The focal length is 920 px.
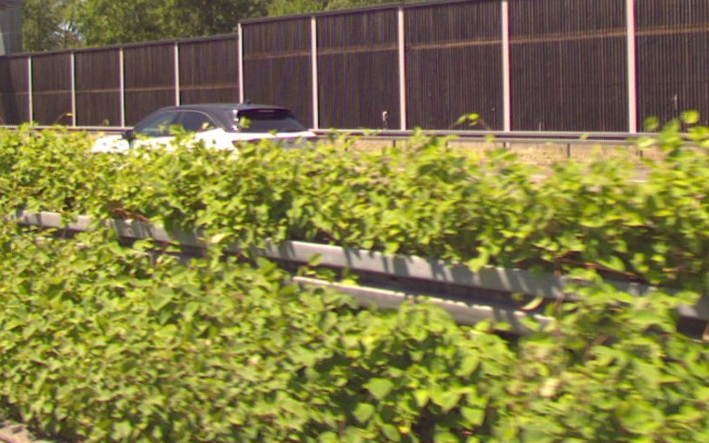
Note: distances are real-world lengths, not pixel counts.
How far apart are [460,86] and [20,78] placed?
89.1 ft

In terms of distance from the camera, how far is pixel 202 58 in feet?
120

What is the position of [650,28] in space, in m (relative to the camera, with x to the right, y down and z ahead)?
(7.96, -5.06, 24.32)

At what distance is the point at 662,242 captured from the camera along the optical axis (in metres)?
3.78

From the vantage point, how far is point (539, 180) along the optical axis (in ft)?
14.3

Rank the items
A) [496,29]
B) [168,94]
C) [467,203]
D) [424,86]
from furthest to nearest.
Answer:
[168,94] → [424,86] → [496,29] → [467,203]

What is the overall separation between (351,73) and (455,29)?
4.60 meters

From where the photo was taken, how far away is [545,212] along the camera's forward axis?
4.02 meters

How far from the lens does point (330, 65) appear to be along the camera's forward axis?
32056mm

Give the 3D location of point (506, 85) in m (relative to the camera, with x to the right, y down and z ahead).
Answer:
(4.59, -4.00, 27.41)

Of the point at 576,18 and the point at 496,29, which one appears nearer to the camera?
the point at 576,18

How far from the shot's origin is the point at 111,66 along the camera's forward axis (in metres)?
40.9

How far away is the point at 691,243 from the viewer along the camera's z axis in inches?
145

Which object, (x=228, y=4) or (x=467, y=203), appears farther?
(x=228, y=4)

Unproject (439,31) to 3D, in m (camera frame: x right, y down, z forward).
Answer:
(2.72, -5.88, 28.81)

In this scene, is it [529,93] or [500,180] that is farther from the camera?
[529,93]

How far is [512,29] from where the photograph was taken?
2707cm

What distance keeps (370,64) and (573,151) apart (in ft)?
88.7

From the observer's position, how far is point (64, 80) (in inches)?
1713

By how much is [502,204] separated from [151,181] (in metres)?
2.93

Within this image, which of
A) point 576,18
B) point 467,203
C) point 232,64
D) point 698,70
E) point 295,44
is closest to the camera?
point 467,203

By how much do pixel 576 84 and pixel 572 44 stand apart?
3.62 ft

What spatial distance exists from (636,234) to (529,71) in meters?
23.9
